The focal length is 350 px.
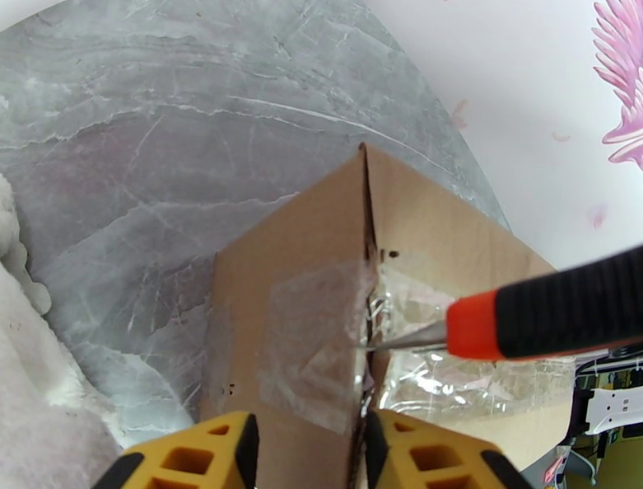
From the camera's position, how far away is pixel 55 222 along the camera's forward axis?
0.177 metres

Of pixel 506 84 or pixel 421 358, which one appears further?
pixel 506 84

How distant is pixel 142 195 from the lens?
218 mm

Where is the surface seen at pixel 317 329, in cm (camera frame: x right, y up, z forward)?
(-0.1, -2.8, 11.1)

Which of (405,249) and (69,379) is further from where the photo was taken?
(69,379)

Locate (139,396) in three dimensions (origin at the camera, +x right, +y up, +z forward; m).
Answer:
(-0.118, -0.098, 0.185)

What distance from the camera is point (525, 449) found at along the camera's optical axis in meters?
0.142

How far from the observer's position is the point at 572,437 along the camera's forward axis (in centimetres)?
30.7

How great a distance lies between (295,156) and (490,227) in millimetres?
200

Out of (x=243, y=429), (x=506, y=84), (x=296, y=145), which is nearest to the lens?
(x=243, y=429)

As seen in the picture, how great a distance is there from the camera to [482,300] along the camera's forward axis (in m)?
0.055

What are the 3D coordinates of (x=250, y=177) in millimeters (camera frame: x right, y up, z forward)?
(-57, 54, 273)

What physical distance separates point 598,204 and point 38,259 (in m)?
0.770

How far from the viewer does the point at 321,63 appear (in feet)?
1.177

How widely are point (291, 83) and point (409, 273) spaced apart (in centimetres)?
28.1

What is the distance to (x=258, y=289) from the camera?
0.160 m

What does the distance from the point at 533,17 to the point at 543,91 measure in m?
0.134

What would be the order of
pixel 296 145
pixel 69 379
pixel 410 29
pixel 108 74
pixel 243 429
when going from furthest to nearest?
pixel 410 29 → pixel 296 145 → pixel 108 74 → pixel 69 379 → pixel 243 429

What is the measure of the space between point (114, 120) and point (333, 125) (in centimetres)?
21.3

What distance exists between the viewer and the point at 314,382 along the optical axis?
0.105 m

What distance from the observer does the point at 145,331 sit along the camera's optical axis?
0.200 m

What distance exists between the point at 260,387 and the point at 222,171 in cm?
17.8

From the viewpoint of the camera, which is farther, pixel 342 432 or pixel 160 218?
pixel 160 218
